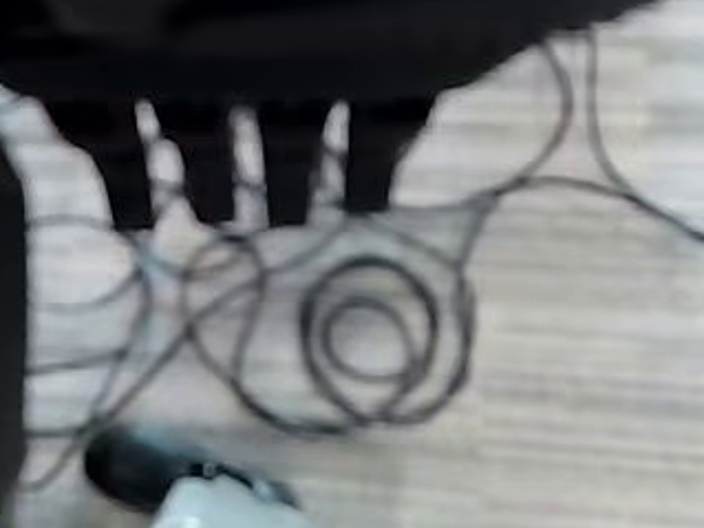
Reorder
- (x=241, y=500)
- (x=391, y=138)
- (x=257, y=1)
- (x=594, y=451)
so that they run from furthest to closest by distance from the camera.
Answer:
(x=594, y=451)
(x=241, y=500)
(x=391, y=138)
(x=257, y=1)

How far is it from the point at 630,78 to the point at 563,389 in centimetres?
28.8

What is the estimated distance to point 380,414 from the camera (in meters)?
0.549

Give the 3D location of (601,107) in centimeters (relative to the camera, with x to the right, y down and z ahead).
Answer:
(22.3, -14.2, 60.9)

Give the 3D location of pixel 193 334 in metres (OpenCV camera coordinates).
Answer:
(-0.138, 0.061, 0.567)

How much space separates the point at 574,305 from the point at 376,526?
0.239 metres

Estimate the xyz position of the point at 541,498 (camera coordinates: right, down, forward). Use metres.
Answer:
(0.143, 0.177, 0.532)

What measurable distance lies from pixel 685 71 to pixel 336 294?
373 mm

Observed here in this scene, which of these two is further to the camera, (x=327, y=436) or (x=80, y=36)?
(x=327, y=436)

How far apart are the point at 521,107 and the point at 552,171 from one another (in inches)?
2.64

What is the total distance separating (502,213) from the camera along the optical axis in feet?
1.925

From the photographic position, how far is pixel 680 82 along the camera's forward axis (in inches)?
24.11

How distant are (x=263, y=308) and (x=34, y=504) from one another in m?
0.250

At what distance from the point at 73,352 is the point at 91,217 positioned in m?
0.124

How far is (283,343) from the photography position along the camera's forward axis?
22.21 inches

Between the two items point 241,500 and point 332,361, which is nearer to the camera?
point 241,500

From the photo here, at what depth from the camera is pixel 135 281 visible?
578mm

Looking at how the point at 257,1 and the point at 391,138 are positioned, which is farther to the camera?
the point at 391,138

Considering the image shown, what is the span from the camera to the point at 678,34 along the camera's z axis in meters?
0.624

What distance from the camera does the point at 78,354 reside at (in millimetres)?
565

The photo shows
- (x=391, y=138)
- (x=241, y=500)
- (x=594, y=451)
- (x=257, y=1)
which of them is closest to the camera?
(x=257, y=1)

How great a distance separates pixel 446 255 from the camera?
1.897 ft

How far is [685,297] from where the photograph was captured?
22.21 inches
